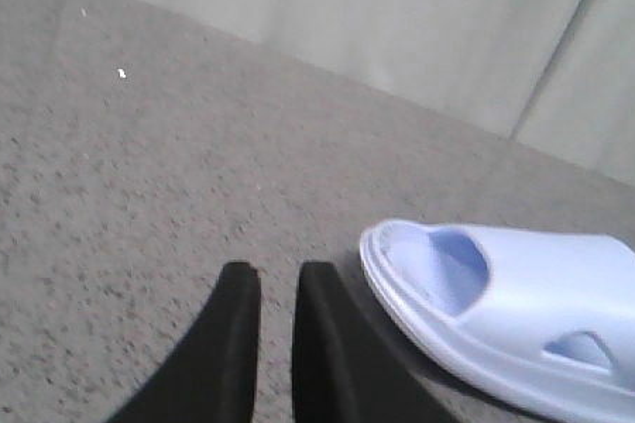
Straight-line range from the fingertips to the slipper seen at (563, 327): 0.201 metres.
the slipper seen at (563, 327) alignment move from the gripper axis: Right: 0.113 metres, down: 0.104 metres.
